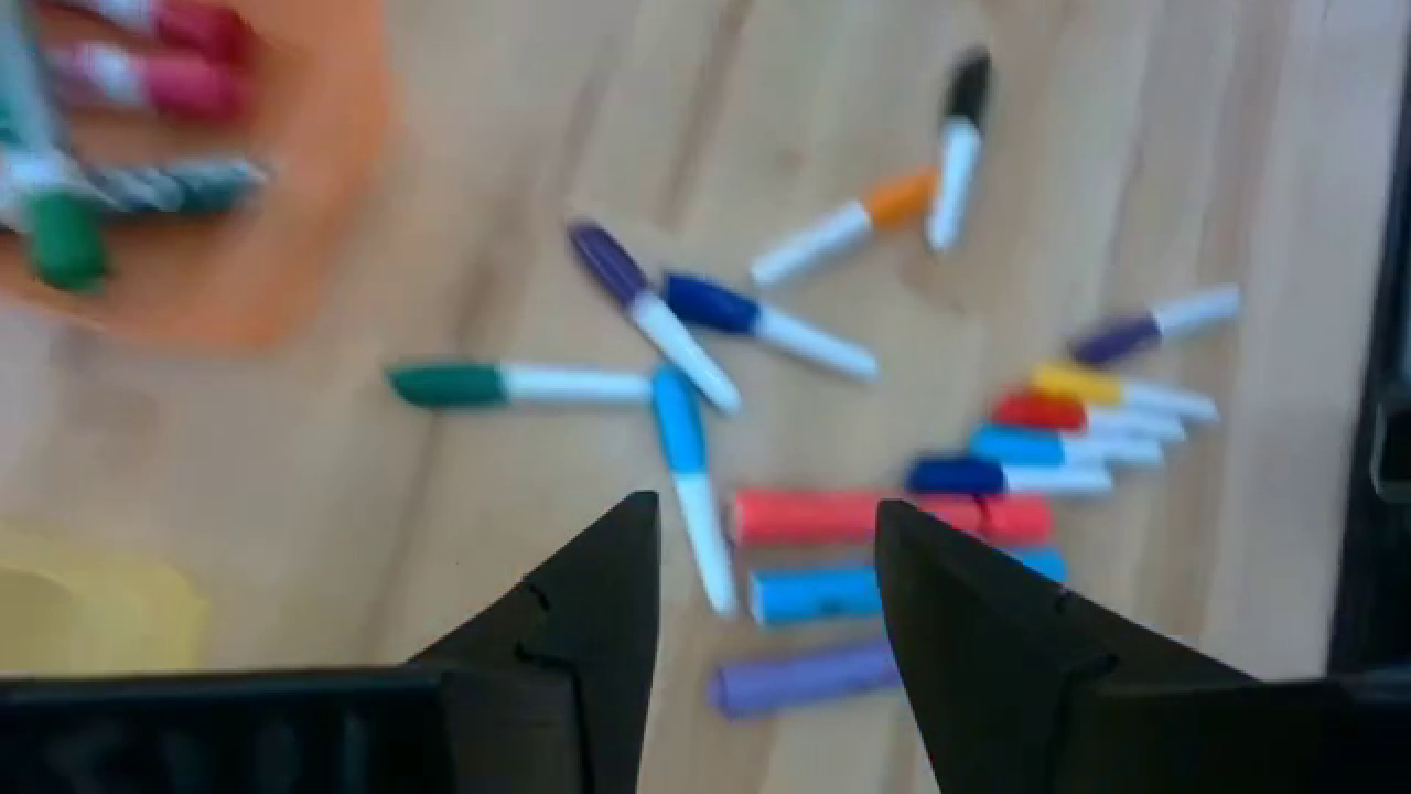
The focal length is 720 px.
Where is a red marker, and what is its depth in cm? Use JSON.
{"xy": [179, 87], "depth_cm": 22.8}
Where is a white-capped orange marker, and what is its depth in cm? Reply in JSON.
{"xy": [894, 206], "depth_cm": 27.8}
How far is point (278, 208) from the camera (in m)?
0.24
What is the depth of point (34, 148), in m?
0.21
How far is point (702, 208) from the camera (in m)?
0.27
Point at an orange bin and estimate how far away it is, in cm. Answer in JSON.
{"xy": [217, 279], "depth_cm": 23.5}
